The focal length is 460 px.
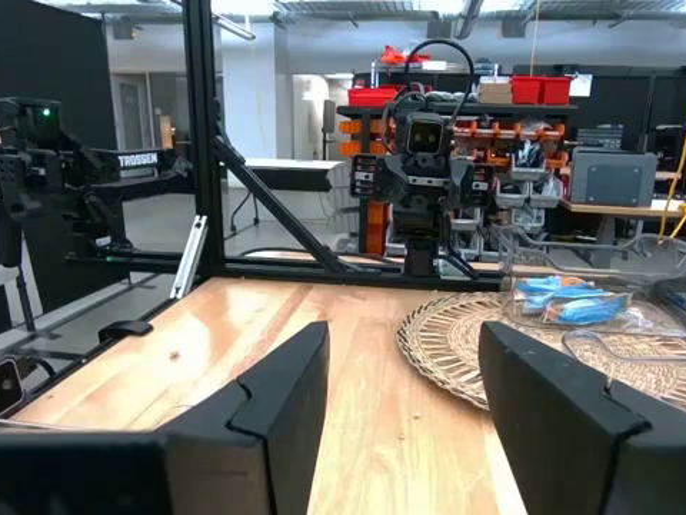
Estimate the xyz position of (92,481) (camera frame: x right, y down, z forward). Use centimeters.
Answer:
(-2.0, 1.8, 3.7)

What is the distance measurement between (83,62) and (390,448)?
271.6cm

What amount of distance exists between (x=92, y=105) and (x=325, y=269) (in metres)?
2.223

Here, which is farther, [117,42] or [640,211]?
[117,42]

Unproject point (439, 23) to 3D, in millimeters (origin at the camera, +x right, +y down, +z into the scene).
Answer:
(1035, -2494, 4889)

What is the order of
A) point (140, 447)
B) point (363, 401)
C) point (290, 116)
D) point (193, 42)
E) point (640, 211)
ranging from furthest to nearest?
point (290, 116)
point (640, 211)
point (193, 42)
point (363, 401)
point (140, 447)

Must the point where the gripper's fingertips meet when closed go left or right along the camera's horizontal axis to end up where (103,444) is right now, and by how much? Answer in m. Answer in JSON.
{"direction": "left", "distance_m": 0.033}

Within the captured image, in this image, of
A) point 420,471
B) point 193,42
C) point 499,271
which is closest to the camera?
point 420,471

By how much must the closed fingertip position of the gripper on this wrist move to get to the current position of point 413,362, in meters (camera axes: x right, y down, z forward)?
(0.063, 0.097, 0.398)

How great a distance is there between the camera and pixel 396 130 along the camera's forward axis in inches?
25.24

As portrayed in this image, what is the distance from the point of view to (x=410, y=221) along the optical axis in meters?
0.730

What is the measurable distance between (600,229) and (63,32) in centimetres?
290.4

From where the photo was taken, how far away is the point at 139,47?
4970 millimetres

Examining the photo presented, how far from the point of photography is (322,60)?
5188mm

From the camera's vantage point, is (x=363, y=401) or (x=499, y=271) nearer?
(x=363, y=401)

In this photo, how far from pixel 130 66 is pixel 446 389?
18.309 ft

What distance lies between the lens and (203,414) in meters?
0.064

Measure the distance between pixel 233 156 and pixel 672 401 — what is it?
665 mm

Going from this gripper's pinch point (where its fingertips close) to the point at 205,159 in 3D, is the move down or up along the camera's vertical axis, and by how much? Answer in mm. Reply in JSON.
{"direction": "up", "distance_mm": 177}

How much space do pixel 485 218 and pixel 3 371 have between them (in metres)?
2.276

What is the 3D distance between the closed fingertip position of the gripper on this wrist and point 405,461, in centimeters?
29.7

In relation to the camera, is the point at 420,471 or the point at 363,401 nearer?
the point at 420,471

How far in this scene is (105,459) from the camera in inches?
1.42

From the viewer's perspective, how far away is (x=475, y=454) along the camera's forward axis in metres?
0.372

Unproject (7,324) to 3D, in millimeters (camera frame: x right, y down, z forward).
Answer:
(-1575, 314, 2222)

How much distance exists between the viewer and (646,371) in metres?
0.486

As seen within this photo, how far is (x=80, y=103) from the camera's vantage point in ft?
7.771
